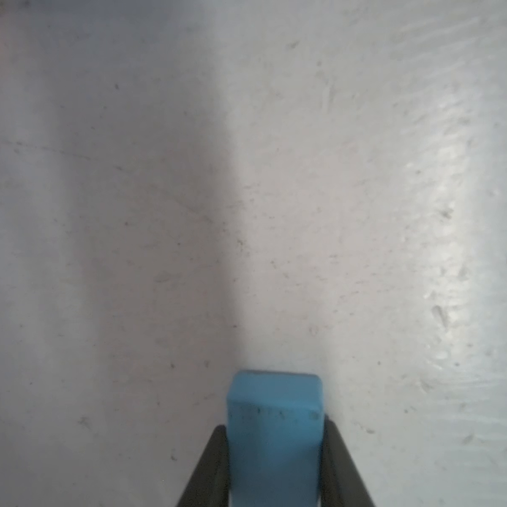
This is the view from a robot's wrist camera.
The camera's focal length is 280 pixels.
The side offset from the fingertips to the small blue block seen at (275, 396) works out to 0.2 inches right.
